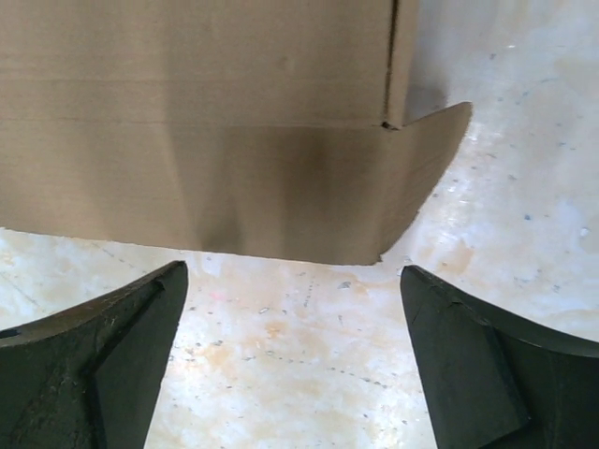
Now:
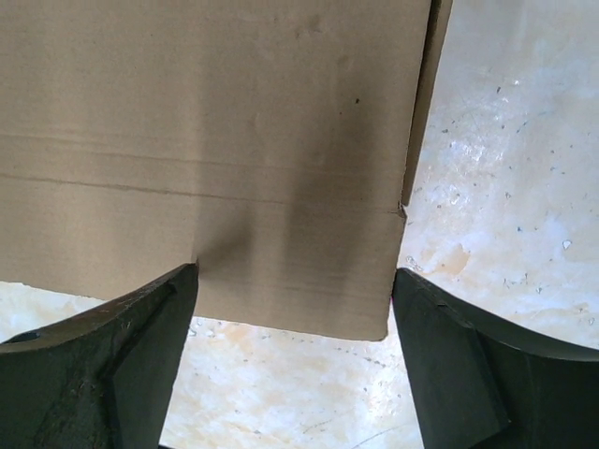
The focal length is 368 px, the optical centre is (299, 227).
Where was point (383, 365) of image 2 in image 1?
[384, 386]
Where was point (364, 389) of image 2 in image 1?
[364, 416]
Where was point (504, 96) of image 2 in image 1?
[499, 64]
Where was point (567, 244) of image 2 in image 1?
[585, 232]
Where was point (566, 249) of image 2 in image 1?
[584, 238]
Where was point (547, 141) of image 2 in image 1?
[552, 113]
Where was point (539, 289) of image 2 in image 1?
[556, 287]
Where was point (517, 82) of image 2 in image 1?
[512, 47]
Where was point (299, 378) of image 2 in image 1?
[290, 405]
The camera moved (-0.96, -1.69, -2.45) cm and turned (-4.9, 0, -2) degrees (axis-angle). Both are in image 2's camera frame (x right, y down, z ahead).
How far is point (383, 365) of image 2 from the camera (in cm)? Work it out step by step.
In image 1: (384, 386)
Lens distortion: small
With the camera's turn undone = (384, 386) rotated by (4.9, 0, 2) degrees = (376, 353)
Parallax in y = 353 - 365 = -12 px
Pixels from centre = 353 - 227 = 126 px
Depth = (focal length · move down - pixels from centre · move ahead) / parallax = (368 · (-1.69) - 126 · (-2.45)) / (-12) = (-621.92 - (-308.7)) / (-12) = -313.22 / (-12) = 26.1 cm
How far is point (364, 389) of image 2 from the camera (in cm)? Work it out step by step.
In image 1: (364, 416)
Lens distortion: small
With the camera's turn undone = (364, 416) rotated by (4.9, 0, 2) degrees = (356, 380)
Parallax in y = 380 - 389 = -9 px, too small to triangulate
Estimated depth ≈ 27.2 cm
